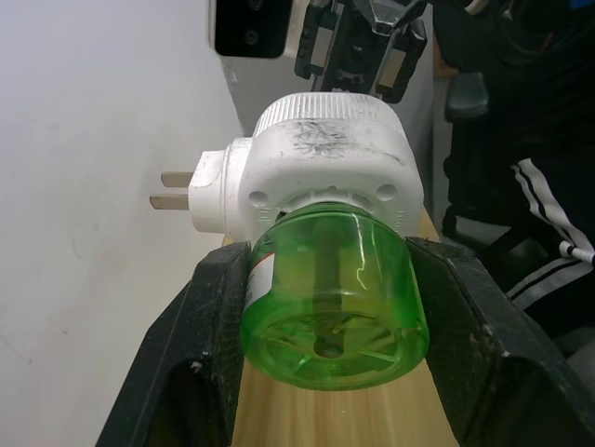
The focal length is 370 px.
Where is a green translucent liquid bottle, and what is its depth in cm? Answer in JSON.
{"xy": [333, 320], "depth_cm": 7.1}
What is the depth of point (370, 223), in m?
0.082
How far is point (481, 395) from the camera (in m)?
0.062
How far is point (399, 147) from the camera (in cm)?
9.7
